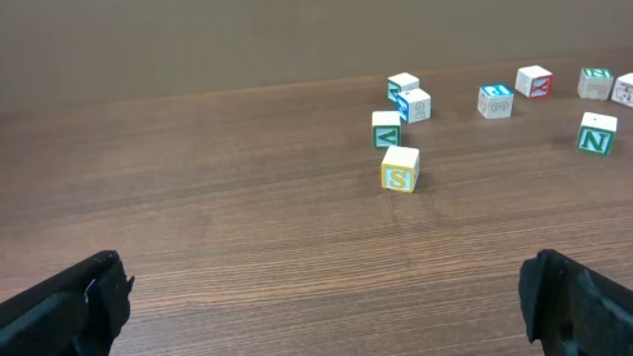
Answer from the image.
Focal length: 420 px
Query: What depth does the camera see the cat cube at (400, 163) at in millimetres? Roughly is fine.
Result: That's 380 mm.
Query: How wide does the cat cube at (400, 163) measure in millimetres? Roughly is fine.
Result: roughly 34 mm
